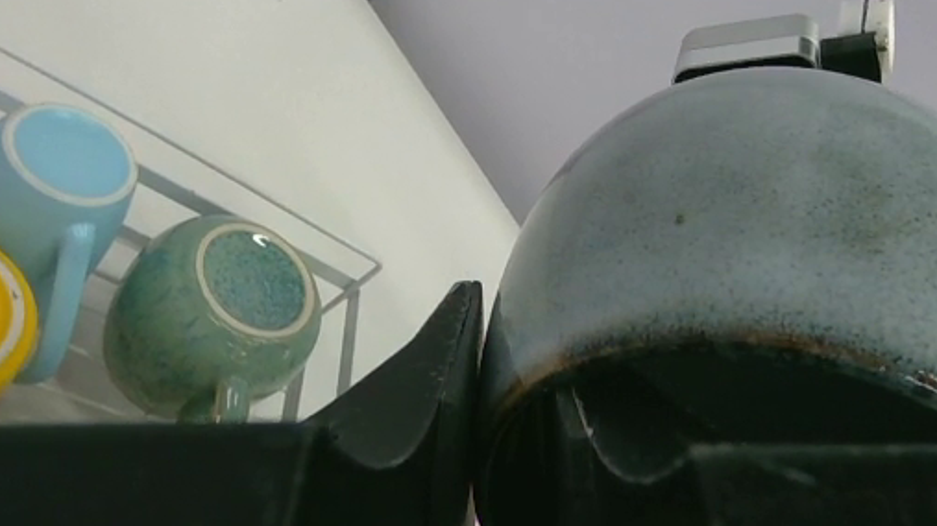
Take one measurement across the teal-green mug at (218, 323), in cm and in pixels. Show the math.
Actual span ≈ 10.2 cm
Edge pixels: (119, 284), (306, 359)
Span in the image = √((306 - 119)² + (359 - 284)²) = 201 px
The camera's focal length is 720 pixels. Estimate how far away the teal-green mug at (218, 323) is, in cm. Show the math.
Depth = focal length × actual span / span in the image = 720 × 10.2 / 201 = 36.5 cm
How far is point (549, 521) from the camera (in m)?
0.11
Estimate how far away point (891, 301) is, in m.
0.08
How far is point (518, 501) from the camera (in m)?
0.11
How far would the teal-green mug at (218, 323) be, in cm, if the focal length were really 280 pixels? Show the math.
Depth = focal length × actual span / span in the image = 280 × 10.2 / 201 = 14.2 cm
